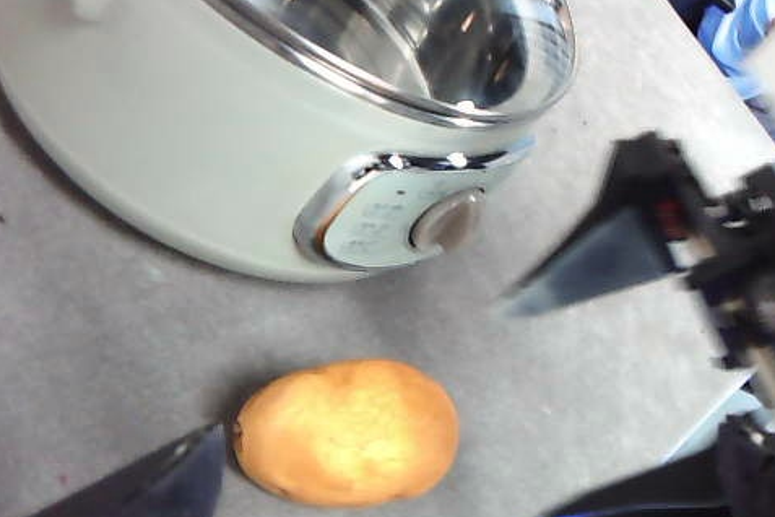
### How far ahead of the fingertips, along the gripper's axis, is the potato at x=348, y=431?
135 mm

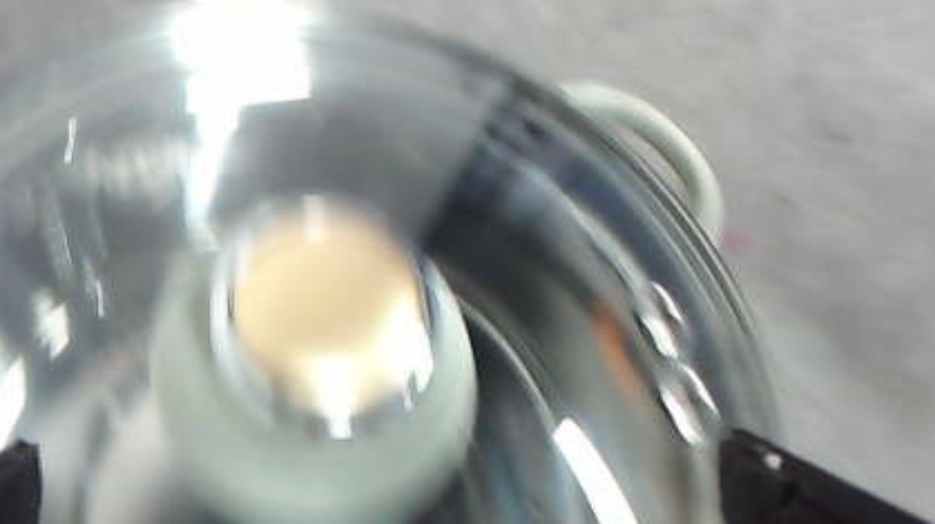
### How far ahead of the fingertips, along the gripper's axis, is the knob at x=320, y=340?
69 mm

